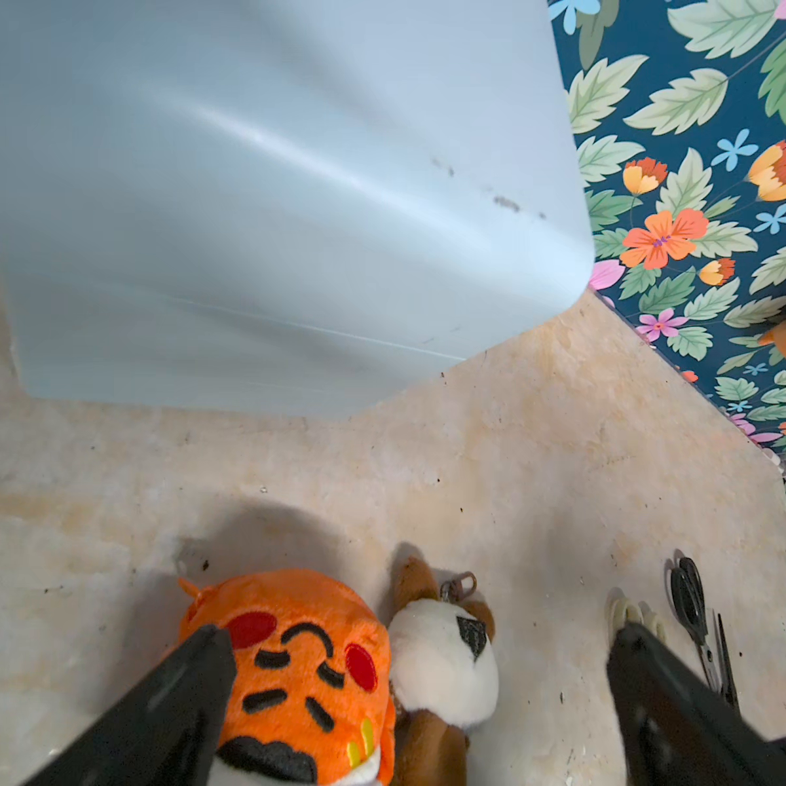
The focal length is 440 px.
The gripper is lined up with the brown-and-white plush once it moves 7 mm to the right and 117 mm down.
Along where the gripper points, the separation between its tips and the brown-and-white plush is 69 mm.
